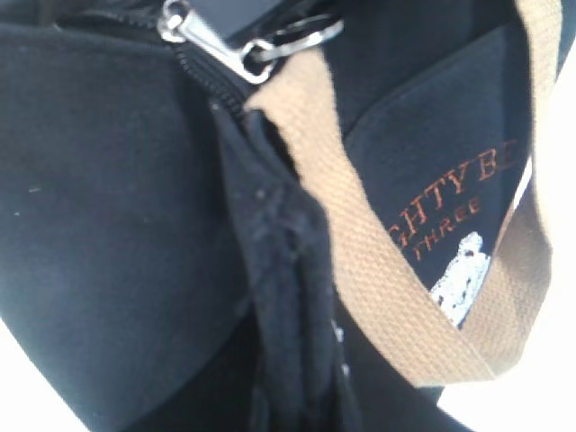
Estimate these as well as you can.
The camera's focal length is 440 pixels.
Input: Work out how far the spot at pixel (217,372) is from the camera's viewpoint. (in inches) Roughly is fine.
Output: around 3 inches
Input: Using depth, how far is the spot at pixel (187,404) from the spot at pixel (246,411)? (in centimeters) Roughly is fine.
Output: around 1 centimeter
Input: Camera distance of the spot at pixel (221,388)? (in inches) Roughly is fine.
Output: around 3 inches
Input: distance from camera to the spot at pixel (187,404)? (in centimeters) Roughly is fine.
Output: around 7 centimeters
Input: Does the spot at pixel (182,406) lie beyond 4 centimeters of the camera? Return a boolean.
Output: true
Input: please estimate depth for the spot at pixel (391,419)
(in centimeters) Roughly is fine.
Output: around 6 centimeters
